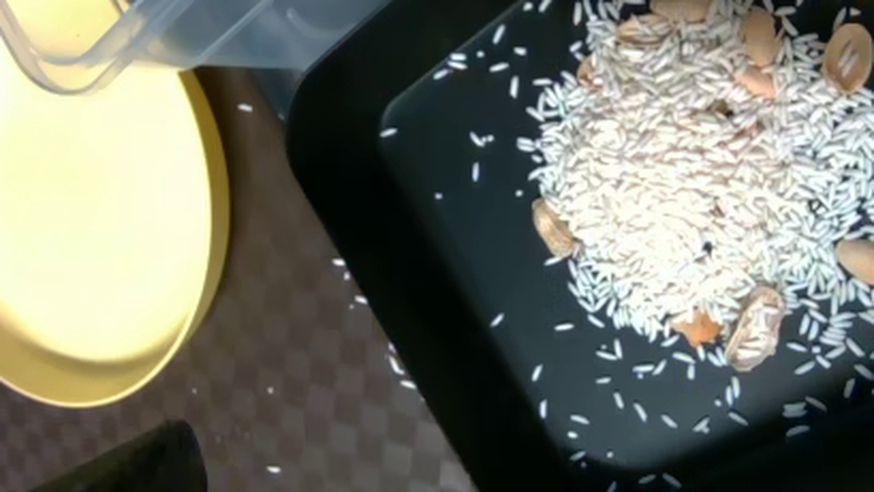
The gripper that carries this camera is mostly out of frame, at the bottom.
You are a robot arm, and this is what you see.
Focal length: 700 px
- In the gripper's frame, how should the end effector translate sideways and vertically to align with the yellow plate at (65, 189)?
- Left 21.2 cm, then down 3.9 cm.
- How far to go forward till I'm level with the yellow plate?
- 21.4 cm.
